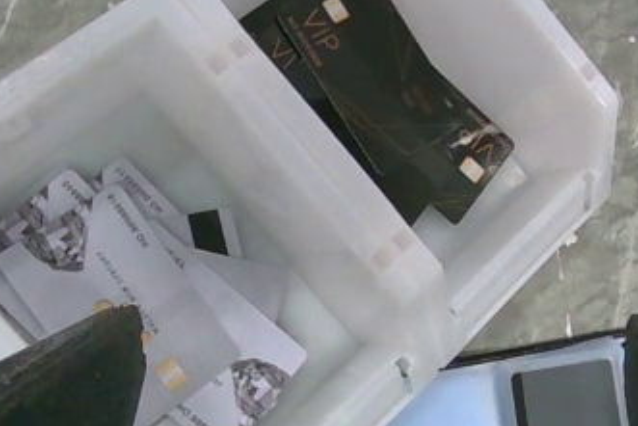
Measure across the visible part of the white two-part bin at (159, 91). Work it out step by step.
Real size ≈ 17.8 cm
Edges: (115, 7), (442, 363)
Size in the image = √((442 − 115)² + (363 − 7)²) = 483 px
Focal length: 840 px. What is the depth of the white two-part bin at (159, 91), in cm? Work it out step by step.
Depth = focal length × real size ÷ size in the image = 840 × 17.8 ÷ 483 = 31.0 cm
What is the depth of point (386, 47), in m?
0.38
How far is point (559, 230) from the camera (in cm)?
37.2
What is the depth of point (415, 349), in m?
0.32
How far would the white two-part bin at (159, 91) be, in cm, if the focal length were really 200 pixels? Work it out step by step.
Depth = focal length × real size ÷ size in the image = 200 × 17.8 ÷ 483 = 7.4 cm
